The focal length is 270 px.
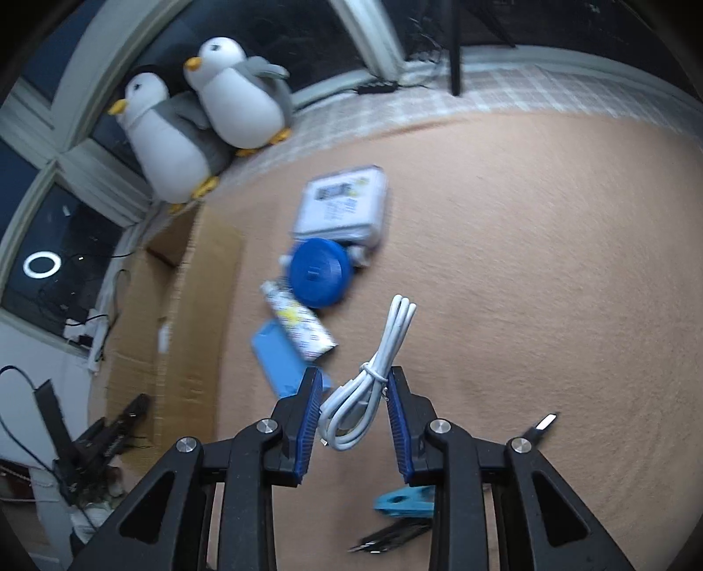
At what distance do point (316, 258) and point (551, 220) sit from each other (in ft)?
0.567

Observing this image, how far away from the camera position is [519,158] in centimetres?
17.4

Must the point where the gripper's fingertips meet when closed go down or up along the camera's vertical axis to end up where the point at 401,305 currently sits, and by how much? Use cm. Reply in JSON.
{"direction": "up", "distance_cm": 3.6}

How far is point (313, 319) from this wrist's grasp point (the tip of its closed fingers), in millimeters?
72

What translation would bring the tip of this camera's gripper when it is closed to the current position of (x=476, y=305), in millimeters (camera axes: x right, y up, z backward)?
(74, 36, -25)

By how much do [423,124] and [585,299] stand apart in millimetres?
228

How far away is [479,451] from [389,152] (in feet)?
0.840

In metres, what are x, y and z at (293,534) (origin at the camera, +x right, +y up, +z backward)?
(-0.044, -0.168, -0.141)

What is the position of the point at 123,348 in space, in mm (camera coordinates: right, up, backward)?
(-288, -55, -246)

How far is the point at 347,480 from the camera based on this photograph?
14.6 cm

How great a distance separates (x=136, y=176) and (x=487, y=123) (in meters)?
0.808

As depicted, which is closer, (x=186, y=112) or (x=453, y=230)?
(x=453, y=230)

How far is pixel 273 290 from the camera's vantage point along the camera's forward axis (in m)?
0.209

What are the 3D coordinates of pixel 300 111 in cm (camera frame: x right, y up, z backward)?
(-8.9, 32.8, -37.0)

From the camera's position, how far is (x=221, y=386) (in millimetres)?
214

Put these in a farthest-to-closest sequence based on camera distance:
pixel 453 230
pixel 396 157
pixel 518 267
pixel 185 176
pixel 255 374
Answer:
pixel 185 176, pixel 396 157, pixel 255 374, pixel 453 230, pixel 518 267

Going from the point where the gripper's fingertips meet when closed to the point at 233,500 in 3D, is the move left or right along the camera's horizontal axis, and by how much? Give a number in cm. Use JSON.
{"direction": "left", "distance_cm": 2.8}

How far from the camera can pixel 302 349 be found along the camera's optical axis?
0.178 meters

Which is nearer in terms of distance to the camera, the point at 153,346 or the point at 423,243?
the point at 423,243

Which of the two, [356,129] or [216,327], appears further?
[356,129]

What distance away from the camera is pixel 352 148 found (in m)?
0.260

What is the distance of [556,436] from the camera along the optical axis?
106mm

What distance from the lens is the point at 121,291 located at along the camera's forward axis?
45.0 centimetres

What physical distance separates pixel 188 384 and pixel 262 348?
2.75 inches

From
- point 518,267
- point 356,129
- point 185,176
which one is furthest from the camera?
point 185,176

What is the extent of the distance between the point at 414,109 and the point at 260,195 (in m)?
0.213

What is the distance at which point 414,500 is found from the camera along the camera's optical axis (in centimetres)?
11.3
